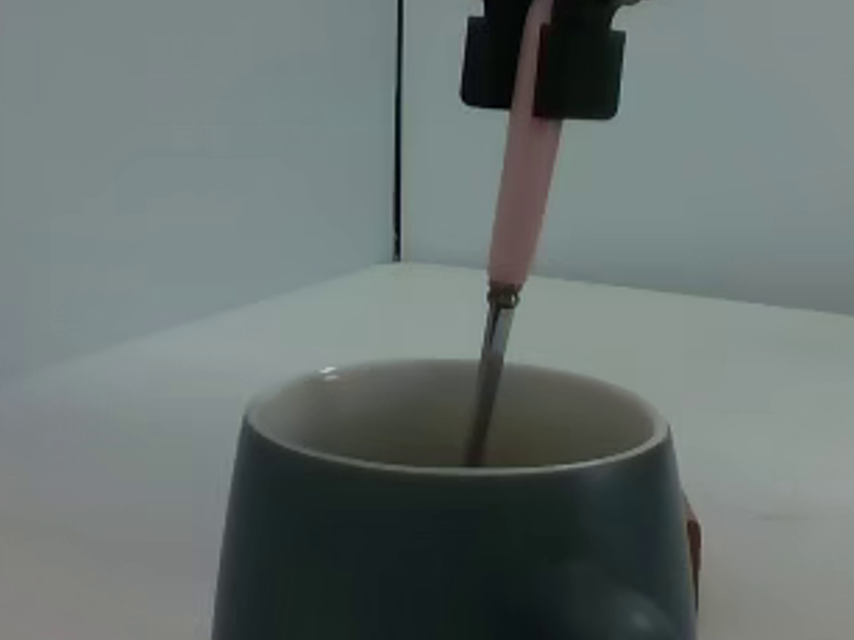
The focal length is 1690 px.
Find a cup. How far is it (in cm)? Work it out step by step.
Location: (452, 619)
Opposite edges: (221, 563), (688, 563)
Size in the image = 688 - 221 = 467 px
Actual size ~ 8.1 cm
Depth = focal length * actual size / size in the image = 1690 * 8.1 / 467 = 29.3 cm
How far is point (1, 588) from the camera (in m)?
0.47
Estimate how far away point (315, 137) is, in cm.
88.6
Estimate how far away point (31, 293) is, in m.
0.71
